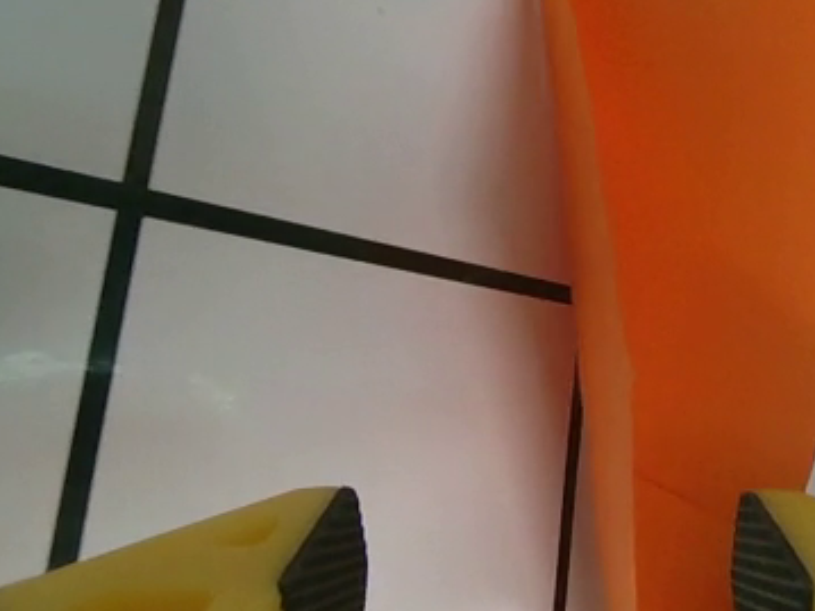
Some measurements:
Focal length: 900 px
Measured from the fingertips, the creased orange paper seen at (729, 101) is 9.6 cm away.
